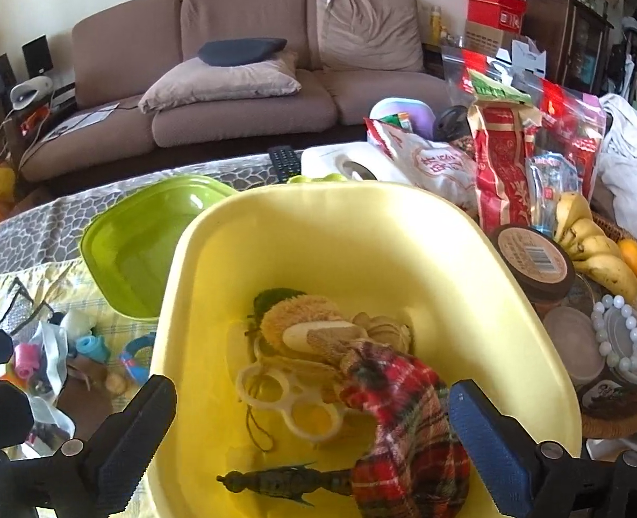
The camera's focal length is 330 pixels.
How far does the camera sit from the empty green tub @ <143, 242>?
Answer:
0.437 meters
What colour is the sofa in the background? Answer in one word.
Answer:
Brown
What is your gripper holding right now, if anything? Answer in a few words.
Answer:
Nothing, the jaws are open
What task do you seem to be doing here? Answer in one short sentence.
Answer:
I seem to be sorting or picking up items from a yellow tub.
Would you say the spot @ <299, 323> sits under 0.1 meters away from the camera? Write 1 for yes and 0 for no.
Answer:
0
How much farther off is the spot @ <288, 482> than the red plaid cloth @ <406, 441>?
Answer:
0.035 meters
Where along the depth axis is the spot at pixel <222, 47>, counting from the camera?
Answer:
0.936 meters
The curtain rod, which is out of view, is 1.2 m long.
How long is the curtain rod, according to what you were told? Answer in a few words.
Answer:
1.2 m
